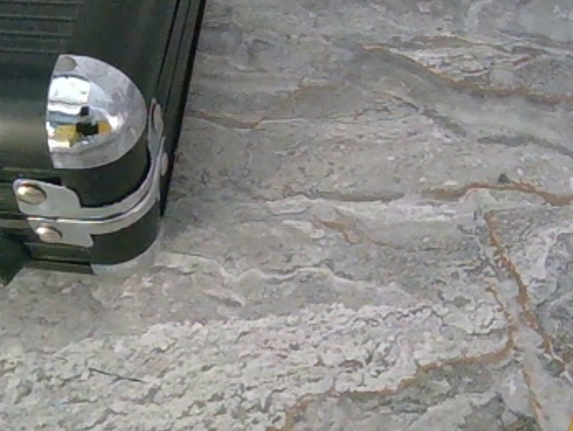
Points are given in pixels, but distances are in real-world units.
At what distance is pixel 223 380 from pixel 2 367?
5.3cm

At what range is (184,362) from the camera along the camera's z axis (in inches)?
6.04

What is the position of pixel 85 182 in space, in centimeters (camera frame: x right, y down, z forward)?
(-4.0, -0.7, 12.5)

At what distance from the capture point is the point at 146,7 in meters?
0.14

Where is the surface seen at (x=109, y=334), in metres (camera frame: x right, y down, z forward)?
(-0.043, 0.029, 0.156)

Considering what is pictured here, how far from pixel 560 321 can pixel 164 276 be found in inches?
3.97

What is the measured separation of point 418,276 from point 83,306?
86mm

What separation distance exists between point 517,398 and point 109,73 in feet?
0.38

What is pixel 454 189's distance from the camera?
189mm

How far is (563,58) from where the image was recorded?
223mm

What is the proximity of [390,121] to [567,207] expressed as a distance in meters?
0.06

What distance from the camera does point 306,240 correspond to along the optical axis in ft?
0.58

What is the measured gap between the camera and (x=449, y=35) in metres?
0.23

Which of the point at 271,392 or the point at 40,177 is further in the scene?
the point at 271,392

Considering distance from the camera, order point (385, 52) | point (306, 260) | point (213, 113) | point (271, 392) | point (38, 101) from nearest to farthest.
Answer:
1. point (38, 101)
2. point (271, 392)
3. point (306, 260)
4. point (213, 113)
5. point (385, 52)

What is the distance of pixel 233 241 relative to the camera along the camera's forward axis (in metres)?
0.17

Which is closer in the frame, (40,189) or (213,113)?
(40,189)

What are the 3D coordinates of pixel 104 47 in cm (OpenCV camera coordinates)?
(-3.6, -3.3, 12.4)

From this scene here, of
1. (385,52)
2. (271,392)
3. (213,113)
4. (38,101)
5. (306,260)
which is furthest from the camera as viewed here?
(385,52)

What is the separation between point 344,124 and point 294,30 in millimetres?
46

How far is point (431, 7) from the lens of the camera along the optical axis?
0.24 meters

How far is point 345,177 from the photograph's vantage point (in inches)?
7.44

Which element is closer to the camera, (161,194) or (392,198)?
(161,194)
